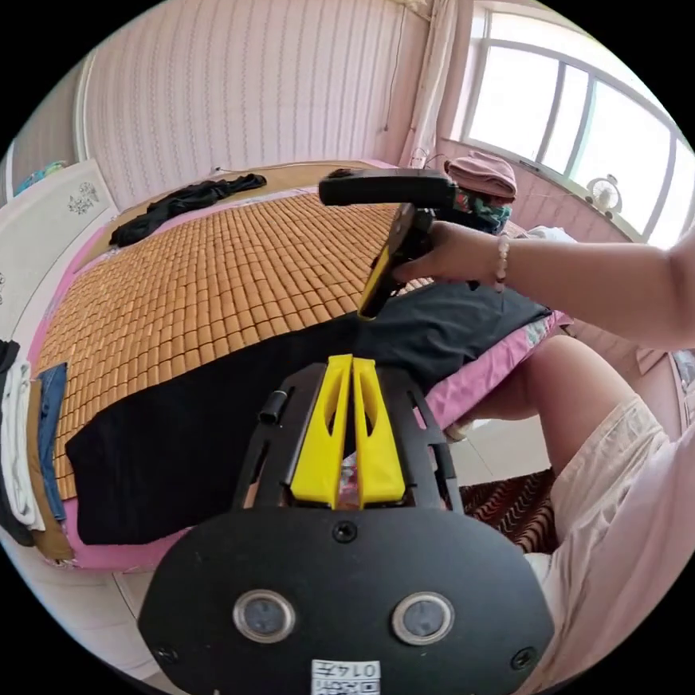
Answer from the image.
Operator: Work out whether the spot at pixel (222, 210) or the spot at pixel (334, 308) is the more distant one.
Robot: spot at pixel (222, 210)
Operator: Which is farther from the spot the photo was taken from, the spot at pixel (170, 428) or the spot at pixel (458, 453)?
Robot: spot at pixel (458, 453)
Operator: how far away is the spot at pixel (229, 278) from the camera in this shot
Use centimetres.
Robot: 46.8
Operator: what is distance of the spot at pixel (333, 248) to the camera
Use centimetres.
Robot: 58.0
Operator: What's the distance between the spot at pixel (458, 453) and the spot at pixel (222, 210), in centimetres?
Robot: 142.5
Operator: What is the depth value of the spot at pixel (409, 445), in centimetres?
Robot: 7.2
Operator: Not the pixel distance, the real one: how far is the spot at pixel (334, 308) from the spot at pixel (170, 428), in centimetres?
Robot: 34.1
